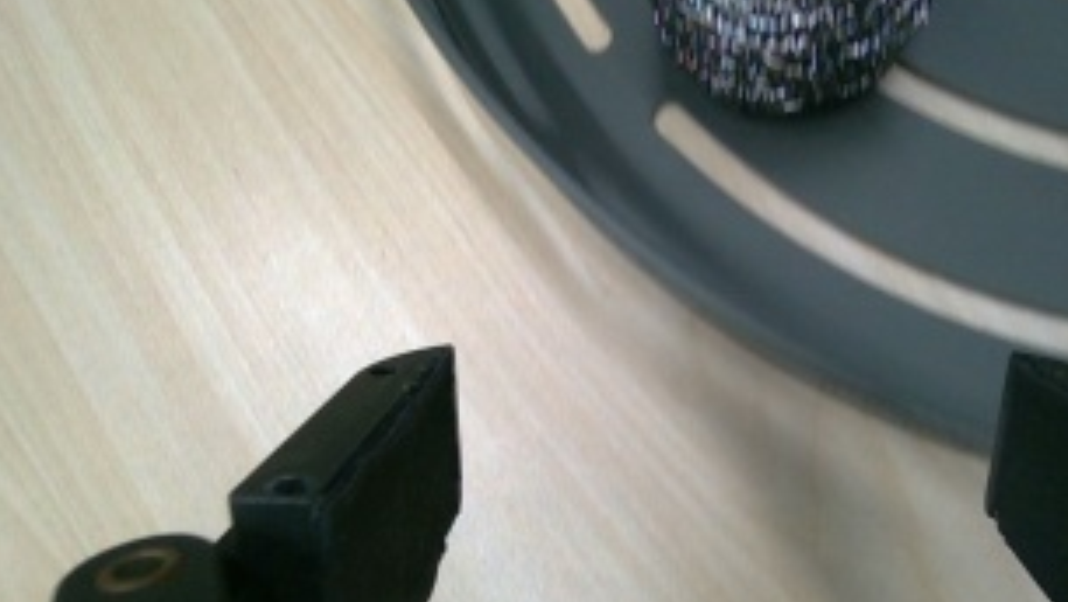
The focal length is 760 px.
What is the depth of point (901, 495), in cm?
16.5
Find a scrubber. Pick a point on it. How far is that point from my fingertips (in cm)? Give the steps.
Where the fingertips would meet: pixel (710, 379), depth ≈ 11.2 cm
Scrubber: pixel (796, 5), depth ≈ 14.2 cm
Forward = object depth - fingertip depth = 14.2 - 11.2 = 3.0 cm
Right of the fingertips ≈ 1.9 cm
Down from the fingertips ≈ -6.8 cm
Straight-line distance = √(forward² + right² + down²) = √(3.0² + 1.9² + (-6.8)²) = 7.7 cm
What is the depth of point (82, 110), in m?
0.205
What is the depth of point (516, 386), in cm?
18.0
